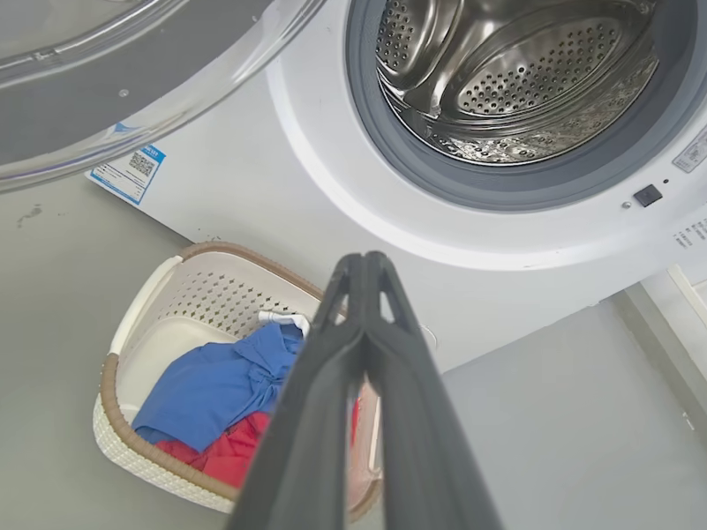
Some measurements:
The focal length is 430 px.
Say how far the point at [194, 427] is from the point at [71, 205]. (in mm) Just the number.
Answer: 337
what is distance of the point at [458, 265] to the camera
(in mm) Just the number.
Answer: 546
How far back from the lens is the point at [194, 427]? (in mm) Just the number.
Answer: 458
Depth check: which is nearer the camera, the point at [71, 205] or the point at [206, 498]?
Answer: point at [206, 498]
Compute the depth of the point at [29, 318] in camera coordinates. (in mm) Just the number.
Answer: 485
